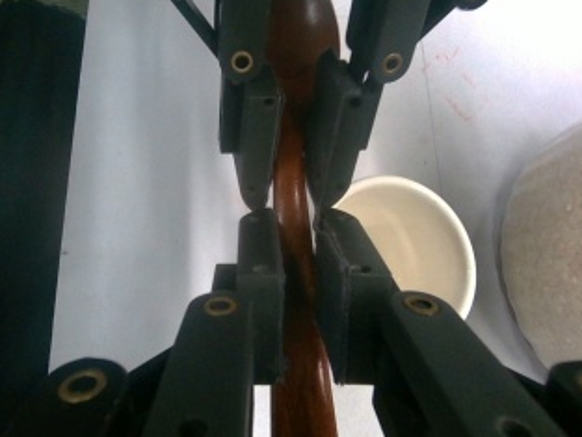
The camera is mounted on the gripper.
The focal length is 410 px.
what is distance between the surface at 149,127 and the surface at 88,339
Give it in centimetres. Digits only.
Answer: 11
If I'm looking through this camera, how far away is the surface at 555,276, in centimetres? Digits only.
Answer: 18
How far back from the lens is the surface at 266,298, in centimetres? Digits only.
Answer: 7
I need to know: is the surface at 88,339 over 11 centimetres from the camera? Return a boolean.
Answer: true
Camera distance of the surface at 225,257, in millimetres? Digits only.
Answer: 197
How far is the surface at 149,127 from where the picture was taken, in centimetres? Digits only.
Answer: 20
